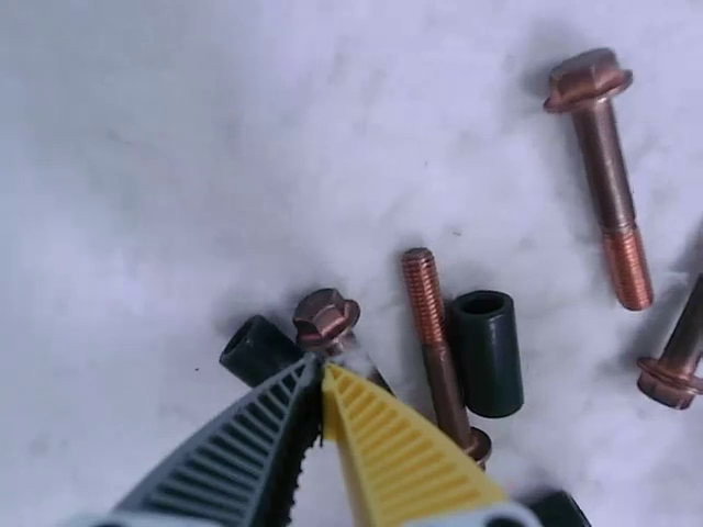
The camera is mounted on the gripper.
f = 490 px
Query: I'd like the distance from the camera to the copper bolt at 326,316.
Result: That's 13.4 cm.
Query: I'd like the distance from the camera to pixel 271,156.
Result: That's 13.3 cm.
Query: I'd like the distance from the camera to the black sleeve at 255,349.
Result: That's 13.5 cm.
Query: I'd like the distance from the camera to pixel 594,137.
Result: That's 12.5 cm.
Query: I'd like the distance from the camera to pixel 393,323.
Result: That's 15.1 cm.
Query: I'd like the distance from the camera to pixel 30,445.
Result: That's 16.1 cm.
